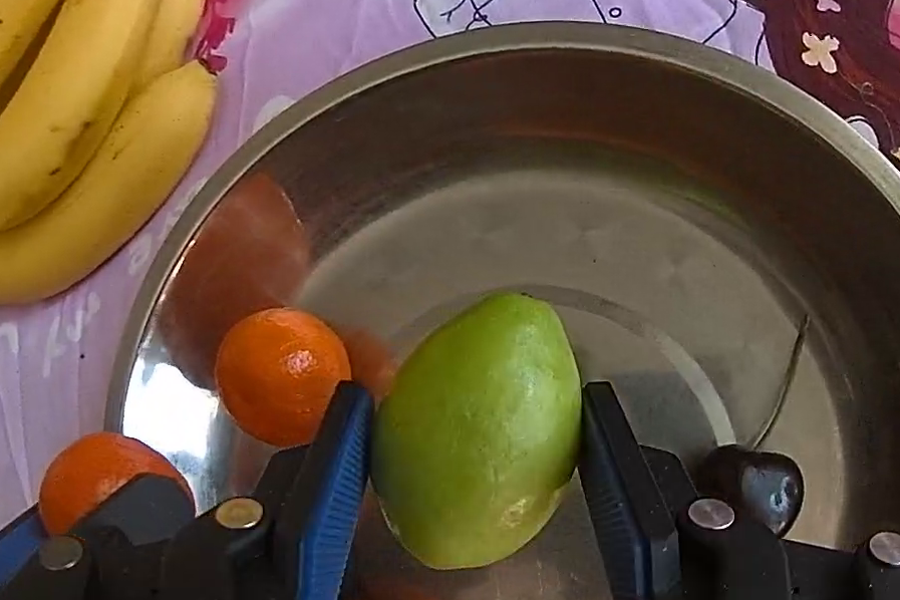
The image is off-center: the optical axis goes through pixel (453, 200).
> quick one: x, y, z of the green mango from the camera in mm? axes x forward, y left, z up.
(100, -1, -34)
> camera frame is x forward, y left, z up. where is the dark cherry, in mm?
(116, -66, -55)
